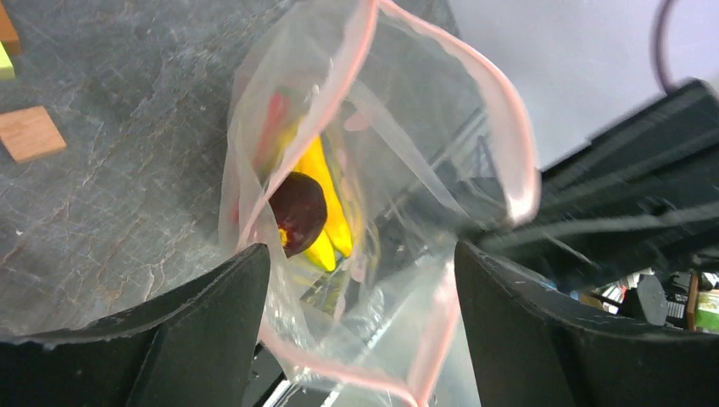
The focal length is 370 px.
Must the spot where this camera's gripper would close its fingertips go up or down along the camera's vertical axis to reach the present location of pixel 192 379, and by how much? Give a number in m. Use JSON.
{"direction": "down", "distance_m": 0.020}

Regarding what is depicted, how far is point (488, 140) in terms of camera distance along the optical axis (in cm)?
14.3

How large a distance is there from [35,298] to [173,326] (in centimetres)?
28.7

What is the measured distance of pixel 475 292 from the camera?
11.8 cm

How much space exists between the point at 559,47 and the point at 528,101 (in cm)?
10.6

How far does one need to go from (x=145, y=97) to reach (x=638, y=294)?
6.483 feet

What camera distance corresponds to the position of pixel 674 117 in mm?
157

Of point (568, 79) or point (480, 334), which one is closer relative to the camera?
point (480, 334)

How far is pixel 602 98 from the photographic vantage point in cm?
58.9

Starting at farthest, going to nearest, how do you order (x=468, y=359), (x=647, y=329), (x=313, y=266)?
(x=468, y=359) → (x=313, y=266) → (x=647, y=329)

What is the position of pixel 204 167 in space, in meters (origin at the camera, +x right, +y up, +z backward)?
(-0.153, 0.036, -0.349)

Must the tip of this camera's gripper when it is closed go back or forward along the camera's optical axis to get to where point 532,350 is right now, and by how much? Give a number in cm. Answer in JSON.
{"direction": "back", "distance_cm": 7.0}

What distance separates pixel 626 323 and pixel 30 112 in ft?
1.108

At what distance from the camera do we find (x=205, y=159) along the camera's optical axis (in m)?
0.349

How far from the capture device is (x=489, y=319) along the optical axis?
105mm

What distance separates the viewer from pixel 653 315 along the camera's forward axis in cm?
165.0

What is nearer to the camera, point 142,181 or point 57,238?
point 57,238

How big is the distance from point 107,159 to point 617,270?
363mm

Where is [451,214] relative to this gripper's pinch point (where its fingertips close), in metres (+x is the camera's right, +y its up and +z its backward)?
(0.039, 0.014, -0.011)

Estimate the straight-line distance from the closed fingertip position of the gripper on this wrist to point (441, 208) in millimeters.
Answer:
42

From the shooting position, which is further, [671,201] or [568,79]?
[568,79]

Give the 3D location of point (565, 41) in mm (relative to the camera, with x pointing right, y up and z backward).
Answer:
(316, 256, -572)

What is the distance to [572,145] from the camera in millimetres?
666

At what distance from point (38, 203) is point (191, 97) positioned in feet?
0.480

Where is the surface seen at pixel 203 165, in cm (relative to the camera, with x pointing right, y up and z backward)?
(-15.5, 3.7, -34.8)

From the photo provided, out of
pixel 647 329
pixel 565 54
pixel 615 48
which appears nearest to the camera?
pixel 647 329

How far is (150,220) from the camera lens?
0.318 m
